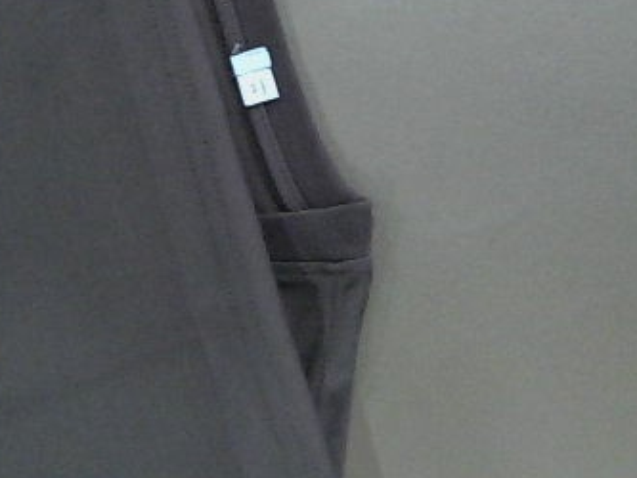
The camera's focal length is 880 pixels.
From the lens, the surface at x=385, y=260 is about 29.8cm away.
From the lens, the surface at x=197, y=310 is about 30.7cm away.
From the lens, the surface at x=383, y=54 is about 29.8cm away.
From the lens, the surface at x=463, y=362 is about 29.3cm away.
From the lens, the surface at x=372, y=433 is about 29.8cm away.
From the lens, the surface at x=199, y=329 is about 30.7cm away.
